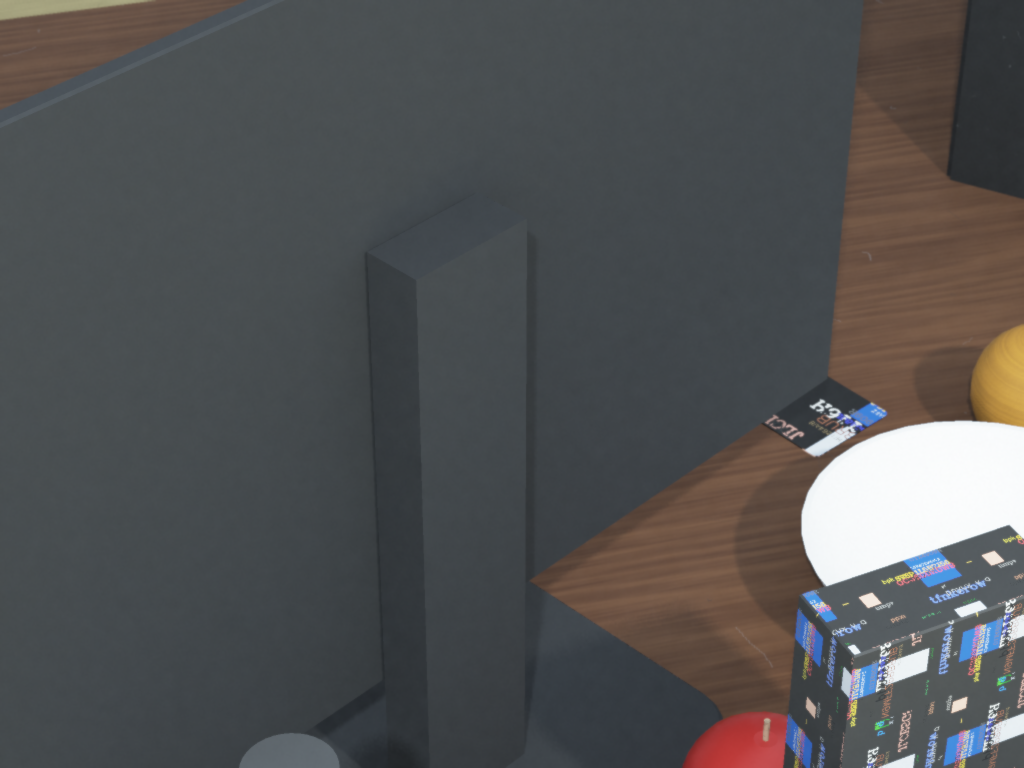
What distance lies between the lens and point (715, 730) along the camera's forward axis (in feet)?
3.279

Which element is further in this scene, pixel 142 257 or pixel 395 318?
pixel 395 318

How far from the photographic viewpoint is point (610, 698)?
1079 millimetres

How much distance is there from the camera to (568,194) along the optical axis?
0.948 meters

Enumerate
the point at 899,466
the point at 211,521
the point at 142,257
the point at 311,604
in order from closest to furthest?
the point at 142,257
the point at 211,521
the point at 311,604
the point at 899,466

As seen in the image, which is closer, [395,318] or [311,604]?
[395,318]

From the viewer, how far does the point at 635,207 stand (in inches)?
38.77

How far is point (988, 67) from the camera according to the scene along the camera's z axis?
4.542ft

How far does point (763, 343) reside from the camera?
1.104 meters

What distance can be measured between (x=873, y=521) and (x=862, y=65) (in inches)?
18.30

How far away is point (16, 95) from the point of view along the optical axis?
4.965 feet

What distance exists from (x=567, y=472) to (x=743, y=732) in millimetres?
130

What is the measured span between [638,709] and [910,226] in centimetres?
43.2

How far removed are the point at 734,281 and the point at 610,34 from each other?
0.174m

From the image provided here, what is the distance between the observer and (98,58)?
1.550 metres

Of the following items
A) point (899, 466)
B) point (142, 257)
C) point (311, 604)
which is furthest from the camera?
point (899, 466)

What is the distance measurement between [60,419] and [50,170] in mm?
91

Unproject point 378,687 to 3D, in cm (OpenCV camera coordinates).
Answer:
(-5.8, 13.3, 108.4)

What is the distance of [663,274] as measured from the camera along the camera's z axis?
102.0cm

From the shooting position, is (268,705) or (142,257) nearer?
(142,257)

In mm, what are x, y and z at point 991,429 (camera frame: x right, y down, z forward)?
(227, 22, 1176)

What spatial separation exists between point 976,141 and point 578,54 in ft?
1.818

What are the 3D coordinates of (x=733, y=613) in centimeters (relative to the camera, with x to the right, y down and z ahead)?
(10.2, 10.5, 113.7)
